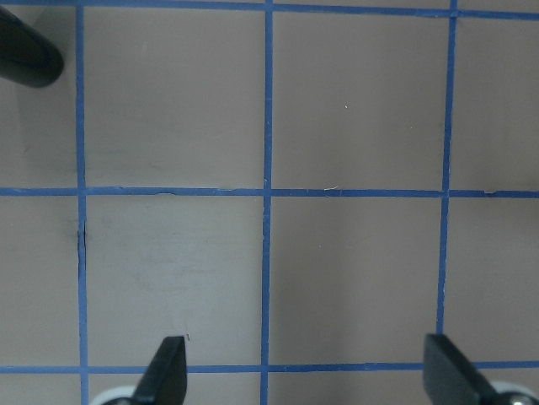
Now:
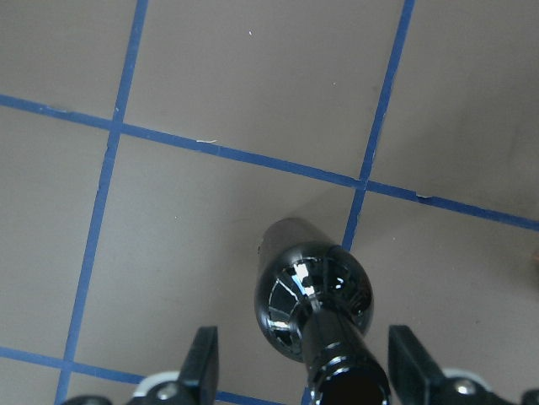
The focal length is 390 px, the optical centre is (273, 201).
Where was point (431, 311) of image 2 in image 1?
[513, 273]
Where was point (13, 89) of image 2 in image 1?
[192, 182]
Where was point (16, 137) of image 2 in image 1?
[200, 215]
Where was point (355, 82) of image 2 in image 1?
[425, 123]
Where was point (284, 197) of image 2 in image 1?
[392, 214]
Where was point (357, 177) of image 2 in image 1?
[440, 189]
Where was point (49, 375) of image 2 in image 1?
[253, 378]
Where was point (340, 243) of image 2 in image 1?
[439, 239]
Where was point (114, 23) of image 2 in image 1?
[252, 122]
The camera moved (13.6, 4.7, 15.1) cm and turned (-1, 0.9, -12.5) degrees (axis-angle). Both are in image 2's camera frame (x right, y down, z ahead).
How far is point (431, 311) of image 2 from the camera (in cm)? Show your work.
Match in image 1: (513, 273)
Lens distortion: small
Without the rotation = (513, 273) rotated by (1, -0.9, 12.5) degrees = (484, 314)
Parallax in x = 484 - 431 = 53 px
Pixels from centre = 484 - 273 = 211 px
Depth = (focal length * move right - pixels from centre * move ahead) / parallax = (390 * 13.6 - 211 * 15.1) / 53 = (5304 - 3186.1) / 53 = 2117.9 / 53 = 40.0 cm
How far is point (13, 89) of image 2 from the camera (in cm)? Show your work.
Match in image 1: (192, 182)
Lens distortion: small
Without the rotation = (192, 182) rotated by (1, -0.9, 12.5) degrees = (192, 157)
Parallax in x = 192 - 13 = 179 px
Pixels from centre = 192 - 273 = -81 px
Depth = (focal length * move right - pixels from centre * move ahead) / parallax = (390 * 13.6 - (-81) * 15.1) / 179 = (5304 - (-1223.1)) / 179 = 6527.1 / 179 = 36.5 cm
